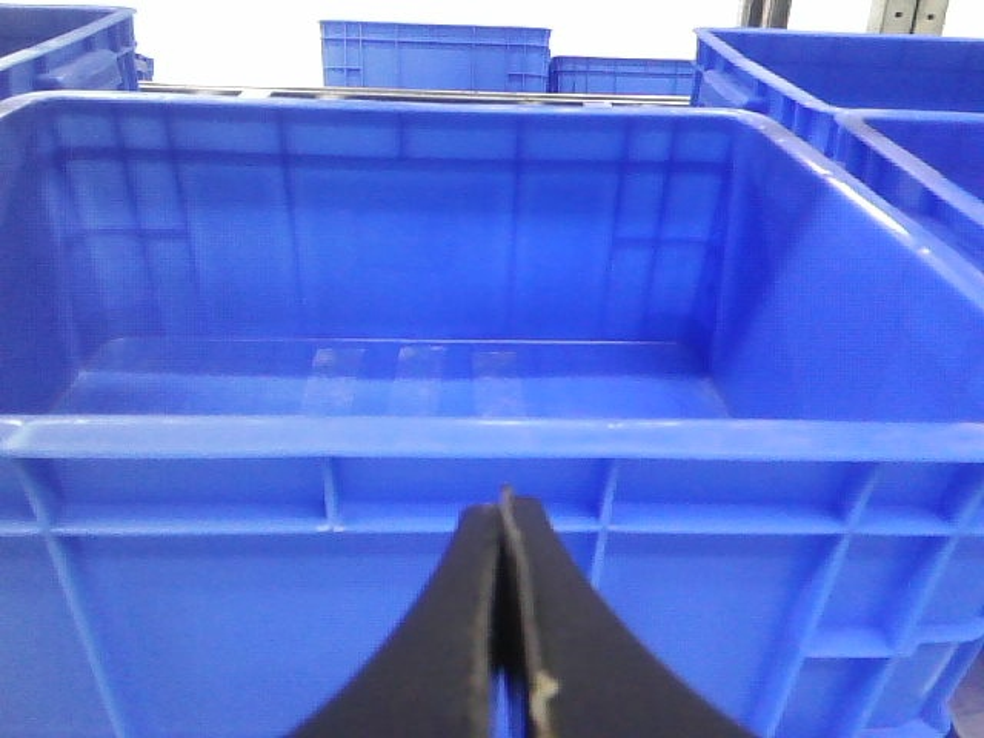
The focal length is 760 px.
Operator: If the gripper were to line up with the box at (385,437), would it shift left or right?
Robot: Left
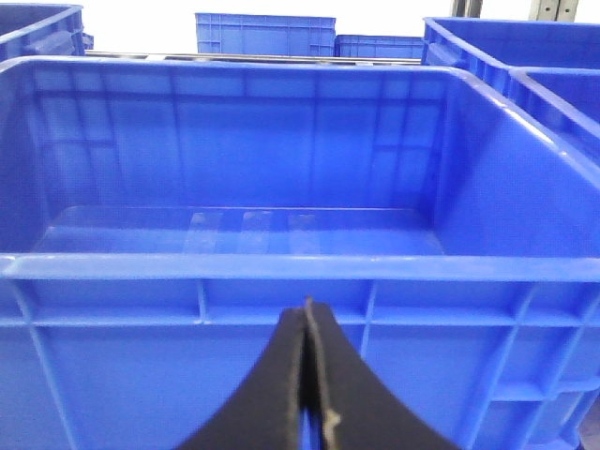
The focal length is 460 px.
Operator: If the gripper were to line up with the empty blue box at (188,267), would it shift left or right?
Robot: Left
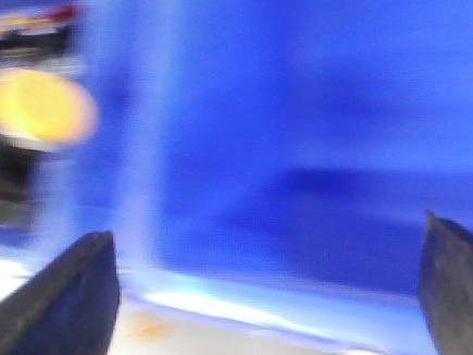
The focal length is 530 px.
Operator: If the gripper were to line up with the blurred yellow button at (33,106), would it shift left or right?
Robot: Left
